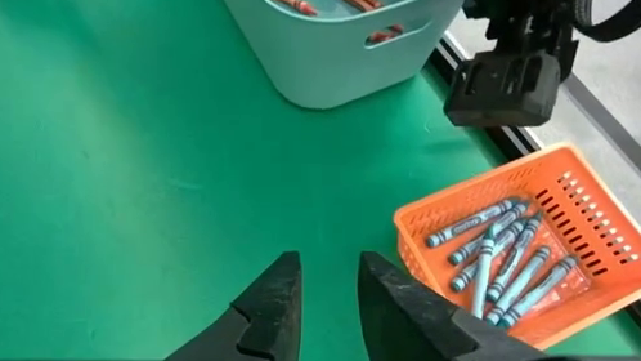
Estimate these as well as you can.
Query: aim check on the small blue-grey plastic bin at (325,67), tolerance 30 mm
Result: no
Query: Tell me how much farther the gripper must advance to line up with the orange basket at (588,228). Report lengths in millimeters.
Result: 187 mm
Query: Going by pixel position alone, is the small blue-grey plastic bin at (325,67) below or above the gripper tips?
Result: above
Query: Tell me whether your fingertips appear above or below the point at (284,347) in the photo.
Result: above
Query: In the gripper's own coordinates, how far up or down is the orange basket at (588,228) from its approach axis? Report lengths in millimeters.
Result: 69 mm down
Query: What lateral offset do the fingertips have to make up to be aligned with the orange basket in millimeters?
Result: 205 mm right
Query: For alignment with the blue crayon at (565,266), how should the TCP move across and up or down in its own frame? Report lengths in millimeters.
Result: 192 mm right and 98 mm down
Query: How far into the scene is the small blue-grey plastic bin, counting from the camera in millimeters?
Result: 315 mm
